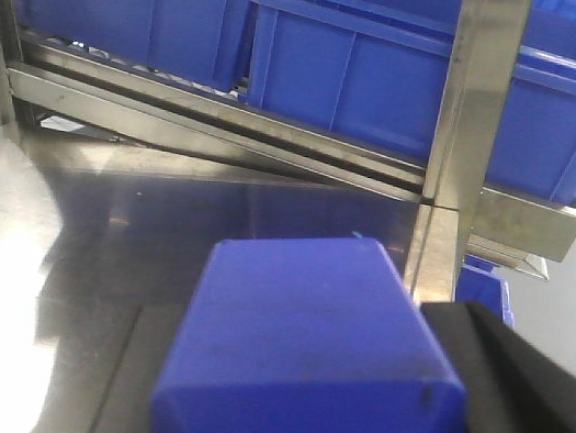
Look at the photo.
> So how far away from us is the spot at (406, 35) in this picture?
609 millimeters
> The spot at (234, 388) is how far from the camera?
73 millimeters
> Find the real distance, not the image one, between the spot at (358, 385) and the spot at (279, 335).
16 millimeters
> What's the distance to the spot at (0, 348) from the camera position?
405 millimeters
> Between the spot at (296, 334) and the spot at (406, 35), what's the distance?
587 millimeters
